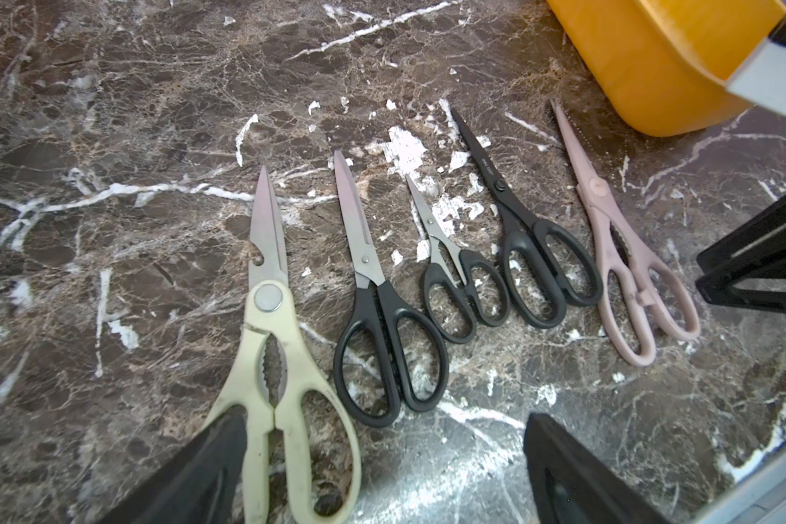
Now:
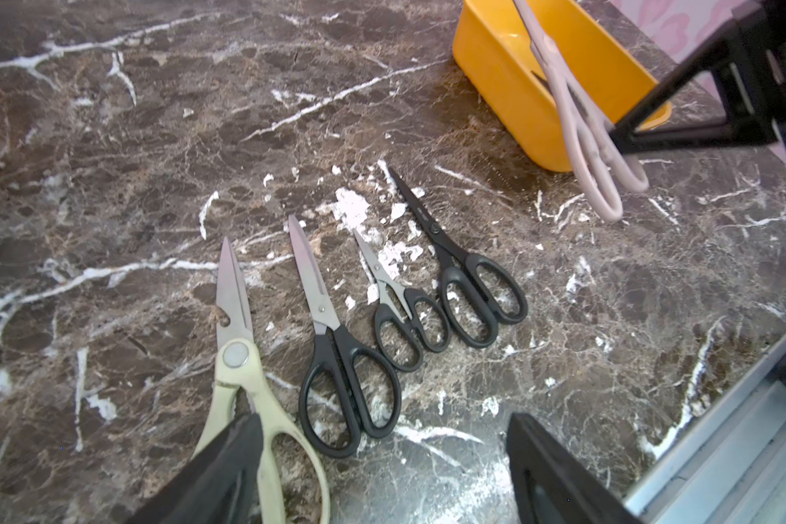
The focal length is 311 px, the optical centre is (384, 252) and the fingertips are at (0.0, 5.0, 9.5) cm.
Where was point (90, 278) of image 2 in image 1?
[117, 194]
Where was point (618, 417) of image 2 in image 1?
[695, 428]
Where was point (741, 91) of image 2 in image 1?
out of view
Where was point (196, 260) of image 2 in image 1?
[230, 189]
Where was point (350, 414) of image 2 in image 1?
[390, 380]
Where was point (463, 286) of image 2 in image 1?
[527, 255]
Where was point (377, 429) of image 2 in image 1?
[418, 401]
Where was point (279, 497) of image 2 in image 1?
[306, 457]
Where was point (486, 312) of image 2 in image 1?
[553, 288]
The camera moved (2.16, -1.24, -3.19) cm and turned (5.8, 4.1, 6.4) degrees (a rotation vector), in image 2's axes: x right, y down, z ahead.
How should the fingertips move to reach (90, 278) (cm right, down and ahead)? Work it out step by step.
Match in image 1: (117, 194)
Lens distortion: small, but non-square pixels can throw off triangulation
Depth by eye ≈ 21.3 cm
Right of the camera = (x - centre x) × depth / focal length = (90 - 384) × 21.3 / 311 = -20.1 cm
Down from the camera = (y - centre y) × depth / focal length = (278 - 252) × 21.3 / 311 = 1.8 cm
From the fingertips = (right, down, depth) - fingertips = (-20.1, 1.8, 21.3) - (0.0, 5.0, 9.5) = (-20.1, -3.2, 11.8) cm
Would the fingertips close on that exact spot? no
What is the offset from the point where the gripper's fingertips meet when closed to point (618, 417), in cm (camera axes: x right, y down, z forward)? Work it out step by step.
Match in image 1: (695, 428)
Lens distortion: small
With the camera's turn undone = (695, 428) rotated by (-5.8, -4.1, -6.4) degrees = (688, 423)
Disparity in x = 688 - 618 = 70 px
Pixels from centre = 688 - 384 = 304 px
Depth = (focal length × move right - pixels from centre × move ahead) / disparity = (311 × 2.16 - 304 × (-3.19)) / 70 = (671.76 - (-969.76)) / 70 = 1641.52 / 70 = 23.5 cm
Right of the camera ≈ 17.8 cm
Down from the camera ≈ 11.8 cm
From the fingertips = (right, down, depth) - fingertips = (17.8, 11.8, 23.5) - (0.0, 5.0, 9.5) = (17.8, 6.8, 14.0) cm
Would the fingertips close on that exact spot? no
